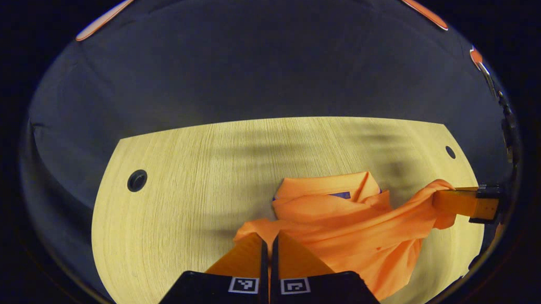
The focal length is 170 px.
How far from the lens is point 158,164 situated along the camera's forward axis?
1.000 ft

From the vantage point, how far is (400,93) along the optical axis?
0.30m

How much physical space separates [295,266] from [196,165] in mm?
276

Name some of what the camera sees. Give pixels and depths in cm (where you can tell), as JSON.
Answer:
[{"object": "collar", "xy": [332, 185], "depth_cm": 25.5}, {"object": "light wooden table", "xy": [186, 195], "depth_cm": 25.4}, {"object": "orange polo shirt", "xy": [353, 227]}]

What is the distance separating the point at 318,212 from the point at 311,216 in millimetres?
12

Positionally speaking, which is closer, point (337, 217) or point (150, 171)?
point (337, 217)

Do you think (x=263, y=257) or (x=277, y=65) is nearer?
(x=263, y=257)

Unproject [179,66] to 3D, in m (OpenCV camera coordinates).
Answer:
(-0.161, -0.176, 0.228)

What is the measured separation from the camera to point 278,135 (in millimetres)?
341

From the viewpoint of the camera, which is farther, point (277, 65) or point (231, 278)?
point (277, 65)

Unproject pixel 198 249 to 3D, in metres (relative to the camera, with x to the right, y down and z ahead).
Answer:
(-0.106, 0.160, 0.188)

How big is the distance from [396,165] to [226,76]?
1.280 ft

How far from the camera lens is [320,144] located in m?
0.32

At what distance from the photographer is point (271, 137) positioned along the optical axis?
1.108ft

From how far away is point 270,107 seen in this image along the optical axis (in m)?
0.35

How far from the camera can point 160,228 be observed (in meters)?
0.21

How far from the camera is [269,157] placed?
0.30 metres

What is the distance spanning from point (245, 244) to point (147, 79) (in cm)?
34.9
